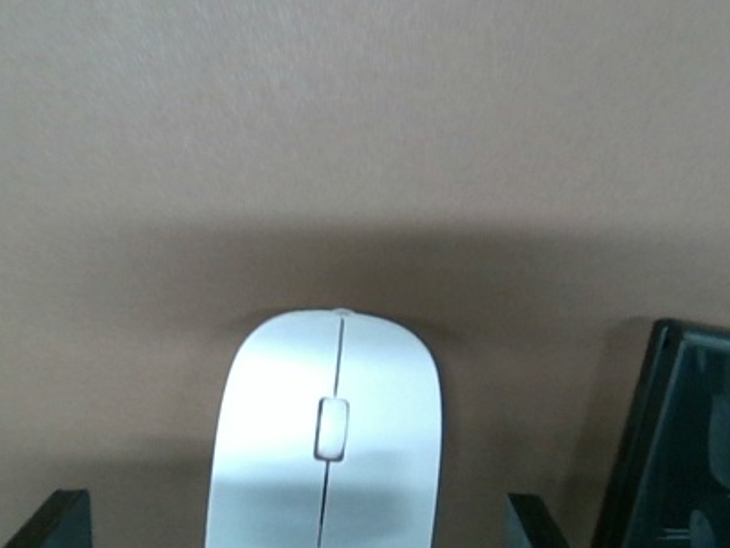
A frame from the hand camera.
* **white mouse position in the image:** (327,518)
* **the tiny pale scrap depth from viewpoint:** not in frame
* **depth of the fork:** no fork in this image
